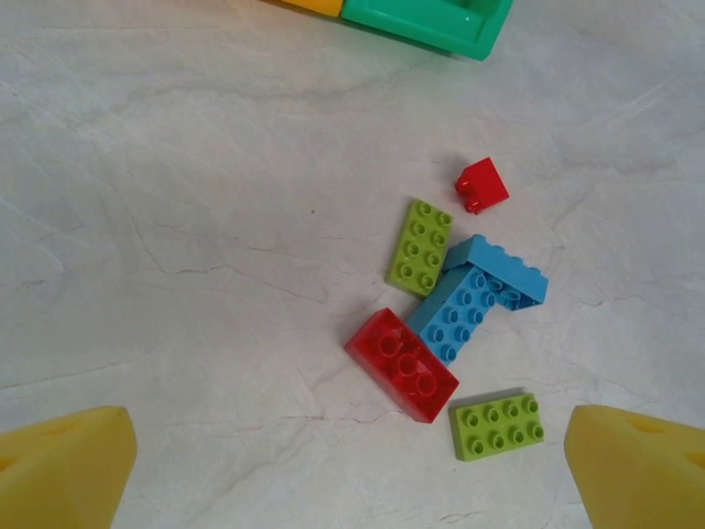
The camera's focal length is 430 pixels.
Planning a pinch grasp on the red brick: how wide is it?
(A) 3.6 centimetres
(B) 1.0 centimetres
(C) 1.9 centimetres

(A)

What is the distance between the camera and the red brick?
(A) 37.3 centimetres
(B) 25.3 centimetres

(B)

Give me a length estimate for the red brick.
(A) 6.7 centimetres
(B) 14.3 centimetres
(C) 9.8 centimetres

(A)

